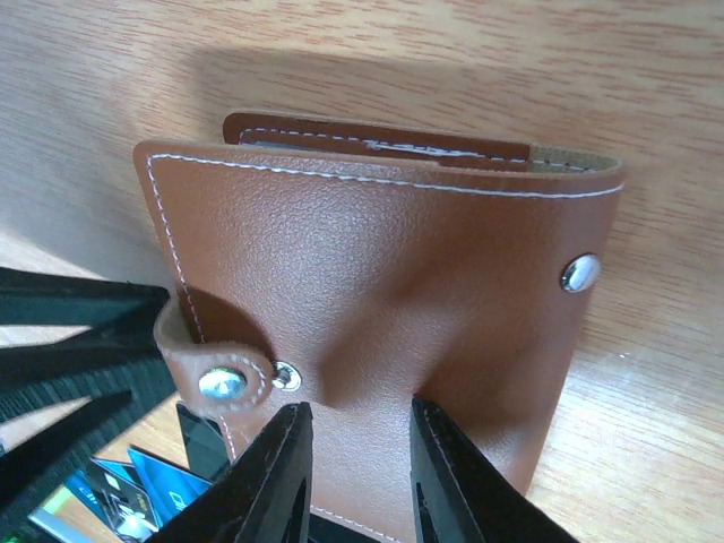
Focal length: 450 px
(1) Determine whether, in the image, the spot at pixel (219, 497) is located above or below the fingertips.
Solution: below
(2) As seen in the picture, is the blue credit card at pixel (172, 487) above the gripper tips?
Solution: no
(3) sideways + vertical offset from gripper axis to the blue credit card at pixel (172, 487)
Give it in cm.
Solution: left: 8.6 / down: 10.6
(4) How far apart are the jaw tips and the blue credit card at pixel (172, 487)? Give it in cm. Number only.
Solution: 15.2
